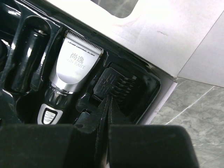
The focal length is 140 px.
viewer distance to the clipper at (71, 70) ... 14.1cm
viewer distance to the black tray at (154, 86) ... 14.5cm
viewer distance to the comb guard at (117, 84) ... 14.9cm
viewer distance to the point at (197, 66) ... 12.1cm
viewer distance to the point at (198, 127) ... 24.4cm
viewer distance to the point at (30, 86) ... 14.0cm
